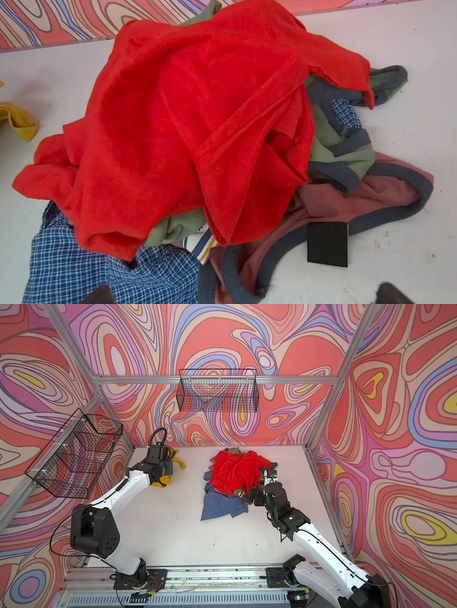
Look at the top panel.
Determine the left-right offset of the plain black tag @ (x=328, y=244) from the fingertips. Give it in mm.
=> Right by 87 millimetres
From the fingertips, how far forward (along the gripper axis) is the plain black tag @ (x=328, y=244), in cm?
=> About 13.3 centimetres
